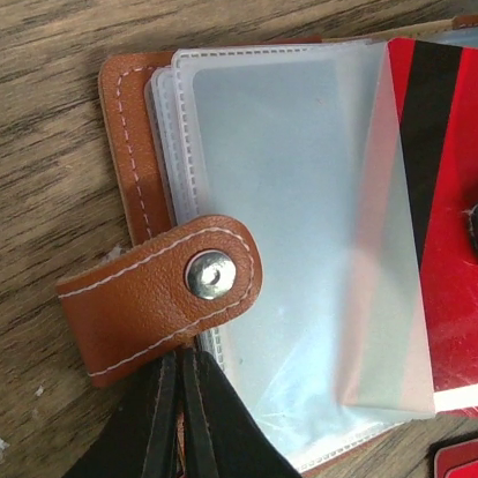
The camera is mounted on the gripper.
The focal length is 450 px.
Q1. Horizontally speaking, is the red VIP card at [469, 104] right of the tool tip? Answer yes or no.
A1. yes

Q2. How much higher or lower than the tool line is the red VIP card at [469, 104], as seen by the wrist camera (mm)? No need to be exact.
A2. up: 51mm

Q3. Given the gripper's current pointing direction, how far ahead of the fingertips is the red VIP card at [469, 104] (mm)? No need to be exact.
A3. about 32mm

